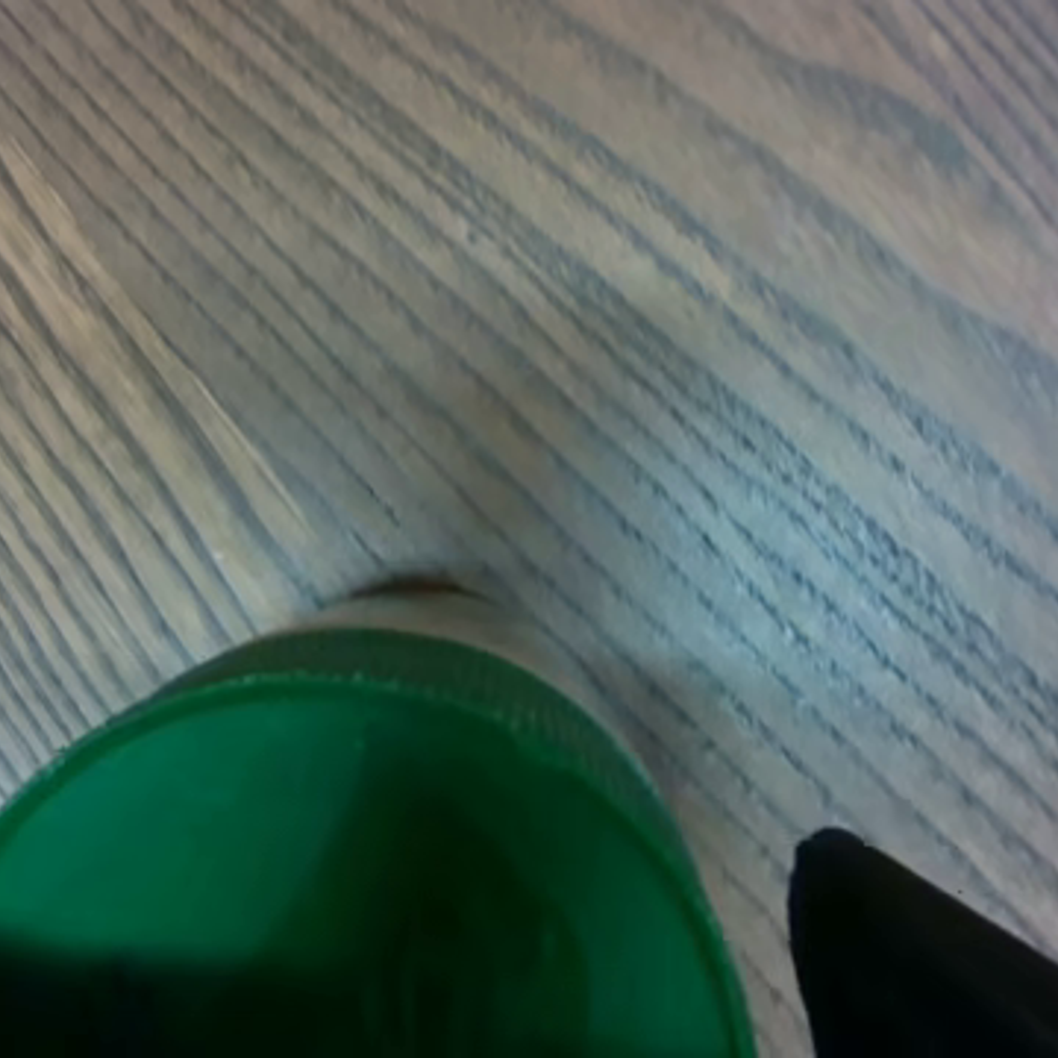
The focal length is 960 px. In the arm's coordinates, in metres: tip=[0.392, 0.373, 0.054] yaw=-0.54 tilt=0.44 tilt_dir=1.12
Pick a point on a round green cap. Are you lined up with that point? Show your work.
Round green cap: at (339, 865)
Where the gripper would land: (430, 874)
Offset right in the image ≈ -0.006 m
Offset up in the image ≈ 0.009 m
Image right, in the arm's axes = (cos(yaw), sin(yaw)) = (cos(-0.54), sin(-0.54)) = (0.858, -0.514)
Image up, in the arm's axes = (-sin(yaw), cos(yaw)) = (0.514, 0.858)
Move = offset right · image right + offset up · image up = -0.006 · (0.858, -0.514) + 0.009 · (0.514, 0.858) = (-0.001, 0.011) m
Target = tip + move = (0.392, 0.373) + (-0.001, 0.011) = (0.391, 0.384) m
Length of the move = √((-0.001)² + 0.011²) = 0.011 m
Lined up (within 0.02 m)? 0.011 < 0.02, so yes
